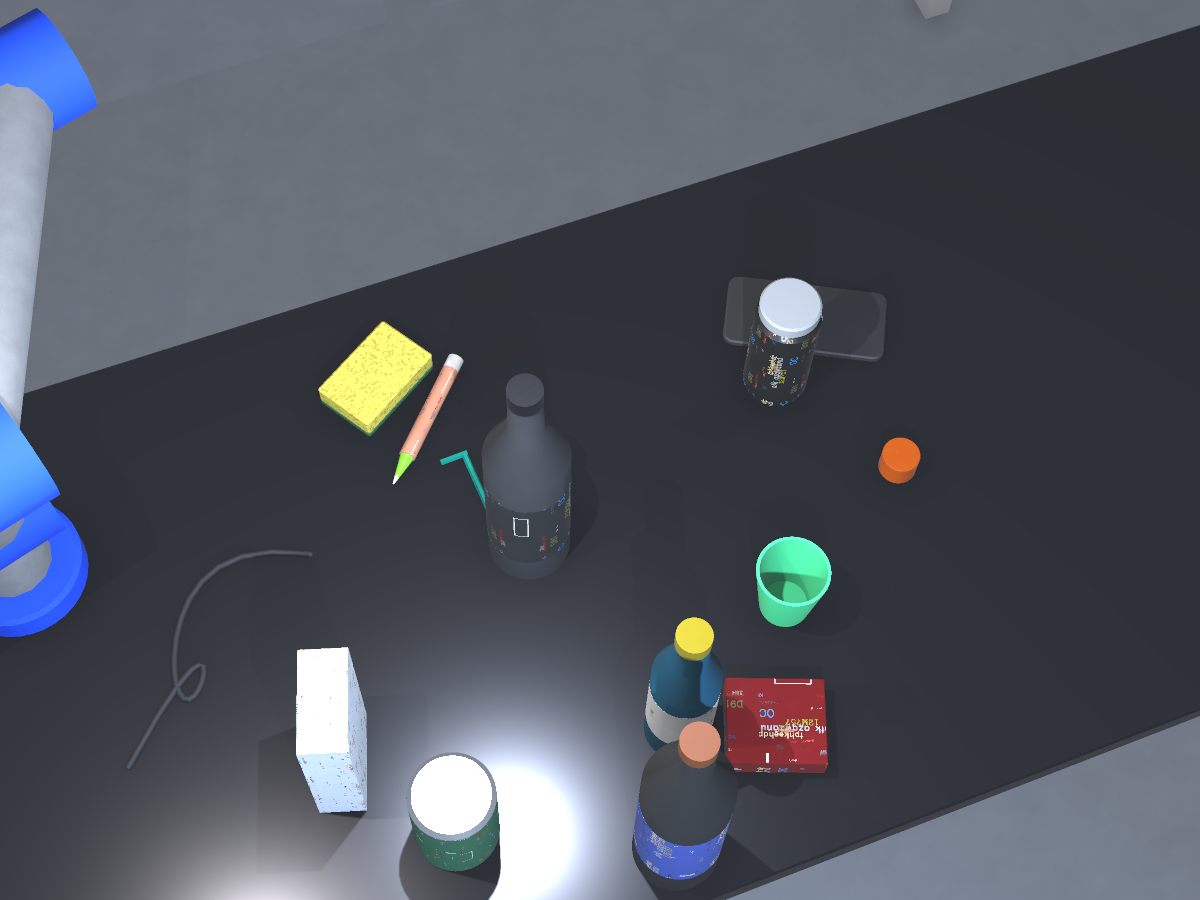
Q1. Is the separation between the bottle at (x=527, y=485) and the camera under 4 m?
[A] No [B] Yes
A1. B

Q2. Depth reading at the cylinder at (x=899, y=460)?
[A] 0.17 m [B] 0.37 m [C] 1.78 m [D] 0.81 m
A2. C

Q3. how far away is the bottle at (x=527, y=485) from the sponge at (x=376, y=378)
[A] 0.10 m [B] 0.18 m [C] 0.06 m [D] 0.29 m
A3. D

